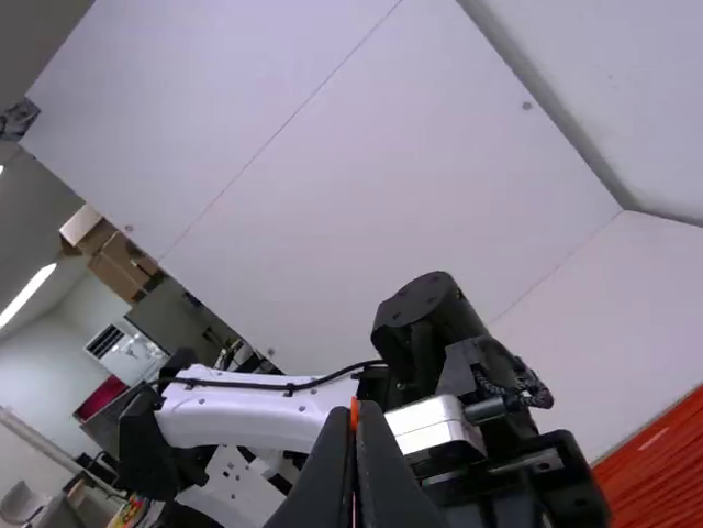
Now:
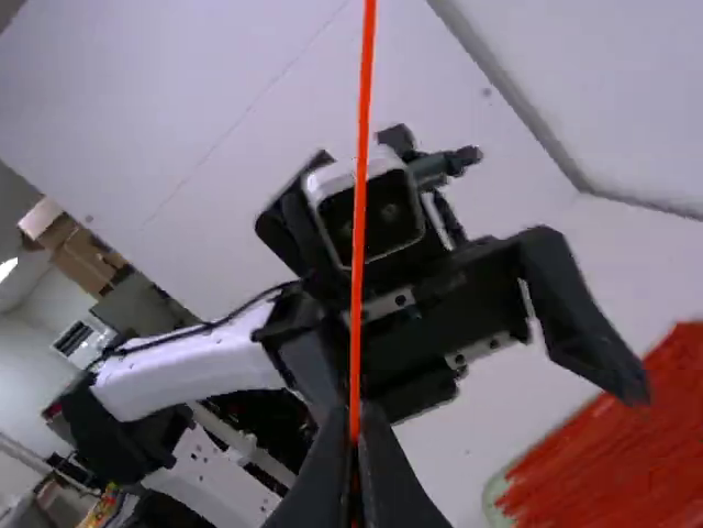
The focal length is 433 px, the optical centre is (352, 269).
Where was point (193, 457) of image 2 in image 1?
[226, 474]
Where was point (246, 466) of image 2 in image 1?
[272, 479]
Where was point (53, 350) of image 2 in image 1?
[85, 352]
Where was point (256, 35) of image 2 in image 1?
[297, 50]
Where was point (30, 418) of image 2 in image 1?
[61, 418]
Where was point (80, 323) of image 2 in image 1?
[112, 327]
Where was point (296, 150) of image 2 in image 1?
[333, 163]
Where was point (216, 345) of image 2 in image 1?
moved
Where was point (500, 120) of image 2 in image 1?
[541, 135]
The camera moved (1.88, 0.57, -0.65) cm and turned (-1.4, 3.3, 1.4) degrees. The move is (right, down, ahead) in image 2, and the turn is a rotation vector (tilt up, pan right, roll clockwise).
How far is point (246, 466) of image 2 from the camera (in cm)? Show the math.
Match in image 1: (272, 479)
Lens distortion: small
Without the rotation = (272, 479) rotated by (1.4, -3.3, -1.4) degrees = (252, 471)
Parallax in x = 252 − 246 = 6 px, too small to triangulate
Depth ≈ 124.2 cm
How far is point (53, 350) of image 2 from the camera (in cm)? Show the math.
Match in image 1: (85, 352)
Lens distortion: small
Without the rotation = (85, 352) rotated by (1.4, -3.3, -1.4) degrees = (53, 351)
Parallax in y = 351 − 350 = 1 px, too small to triangulate
Depth ≈ 494.1 cm
